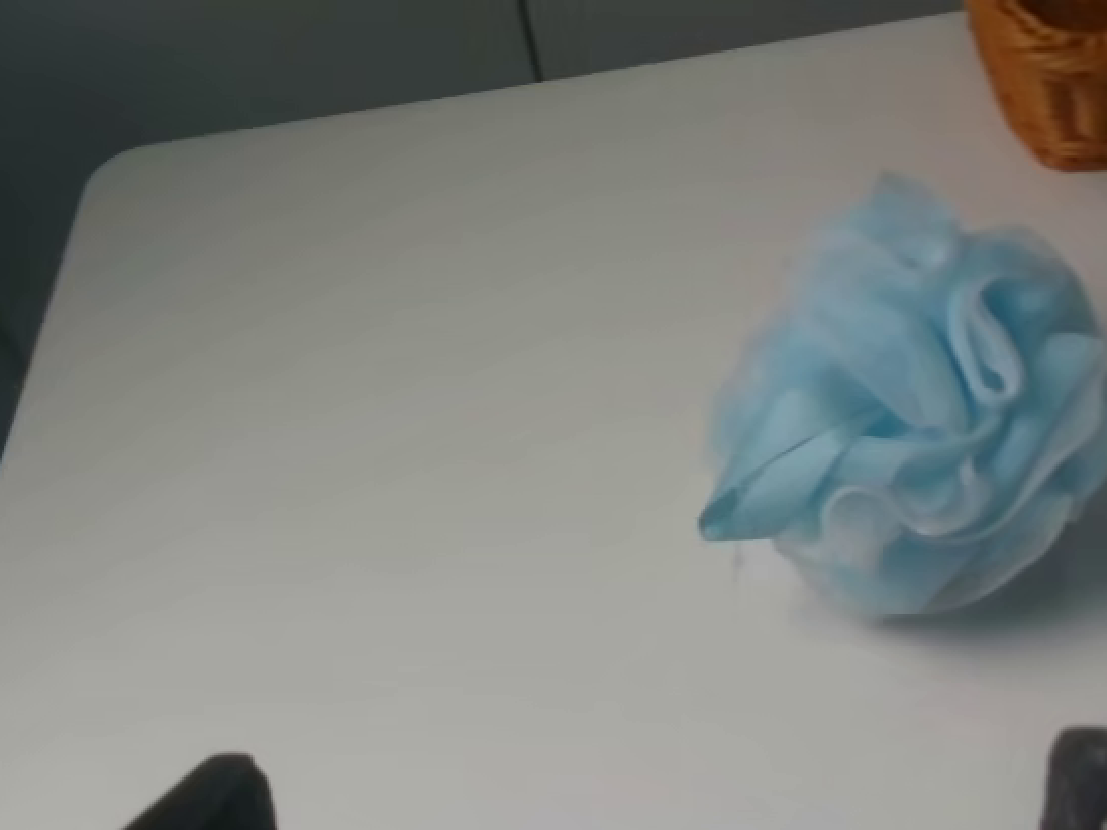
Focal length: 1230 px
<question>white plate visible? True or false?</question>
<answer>False.</answer>
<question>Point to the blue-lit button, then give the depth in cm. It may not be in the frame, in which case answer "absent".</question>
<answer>absent</answer>
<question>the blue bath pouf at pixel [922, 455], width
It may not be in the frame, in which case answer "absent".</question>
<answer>11.3 cm.</answer>
